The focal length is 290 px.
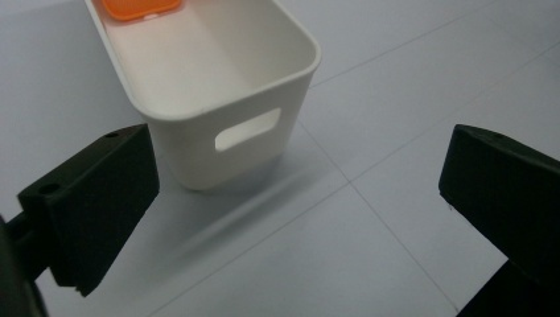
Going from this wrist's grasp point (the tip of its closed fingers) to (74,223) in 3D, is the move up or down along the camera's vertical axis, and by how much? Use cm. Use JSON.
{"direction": "down", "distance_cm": 1.8}

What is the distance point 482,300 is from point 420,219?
0.06m

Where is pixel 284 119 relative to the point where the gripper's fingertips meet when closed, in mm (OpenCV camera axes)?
(-2, -19, 65)

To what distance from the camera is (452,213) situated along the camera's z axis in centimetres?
21.8

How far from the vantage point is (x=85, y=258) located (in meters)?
0.06

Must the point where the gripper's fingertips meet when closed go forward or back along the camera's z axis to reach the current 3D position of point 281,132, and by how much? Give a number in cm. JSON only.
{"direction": "forward", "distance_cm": 8.0}

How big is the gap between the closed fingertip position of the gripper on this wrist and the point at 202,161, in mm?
73

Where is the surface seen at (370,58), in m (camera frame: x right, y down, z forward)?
(0.093, -0.103, 0.295)

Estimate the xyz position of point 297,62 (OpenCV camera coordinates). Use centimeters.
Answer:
(1.1, -5.8, 17.2)

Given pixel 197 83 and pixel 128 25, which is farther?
pixel 128 25

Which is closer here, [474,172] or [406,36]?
[474,172]

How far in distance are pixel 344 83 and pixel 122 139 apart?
0.760 feet

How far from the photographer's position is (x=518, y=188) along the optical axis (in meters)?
0.07

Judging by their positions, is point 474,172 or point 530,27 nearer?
point 474,172

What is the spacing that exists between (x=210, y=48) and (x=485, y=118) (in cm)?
27.1

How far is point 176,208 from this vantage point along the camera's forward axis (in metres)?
0.20

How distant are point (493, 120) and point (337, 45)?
0.17m

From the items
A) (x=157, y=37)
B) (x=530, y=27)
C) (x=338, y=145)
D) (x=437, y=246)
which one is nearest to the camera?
(x=437, y=246)

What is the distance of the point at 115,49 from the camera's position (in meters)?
0.26

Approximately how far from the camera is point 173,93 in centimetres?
24.2

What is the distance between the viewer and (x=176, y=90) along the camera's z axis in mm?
244

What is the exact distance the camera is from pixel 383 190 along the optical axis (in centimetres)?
22.1

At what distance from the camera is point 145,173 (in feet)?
0.28

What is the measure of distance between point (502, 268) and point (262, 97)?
20.8 centimetres

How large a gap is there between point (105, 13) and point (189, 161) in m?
0.21

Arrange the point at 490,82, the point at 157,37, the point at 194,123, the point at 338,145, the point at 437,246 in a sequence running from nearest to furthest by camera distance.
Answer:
the point at 194,123
the point at 437,246
the point at 338,145
the point at 157,37
the point at 490,82

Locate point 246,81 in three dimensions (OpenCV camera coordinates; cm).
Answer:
(-3.0, -6.9, 25.4)
